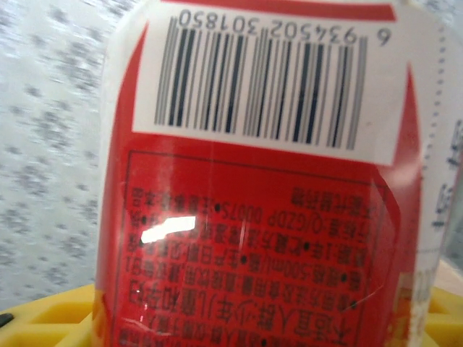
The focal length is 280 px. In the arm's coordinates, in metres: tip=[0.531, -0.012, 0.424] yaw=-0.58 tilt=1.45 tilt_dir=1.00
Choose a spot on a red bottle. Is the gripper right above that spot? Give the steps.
Red bottle: pixel (260, 217)
Going straight down, the gripper lands at: (235, 280)
Offset right in the image ≈ 0.009 m
Offset up in the image ≈ -0.021 m (measured parallel to the ground, though from here the point appears above the landing spot)
Image right, in the arm's axes = (cos(yaw), sin(yaw)) = (cos(-0.58), sin(-0.58)) = (0.836, -0.548)
Image up, in the arm's axes = (-sin(yaw), cos(yaw)) = (0.548, 0.836)
Move = offset right × image right + offset up × image up = 0.009 × (0.836, -0.548) + (-0.021) × (0.548, 0.836) = (-0.004, -0.022) m
New position = tip + move = (0.531, -0.012) + (-0.004, -0.022) = (0.527, -0.034) m
Length of the move = √((-0.004)² + (-0.022)²) = 0.022 m
Lined up (within 0.02 m)? 0.022 ≥ 0.02, so no
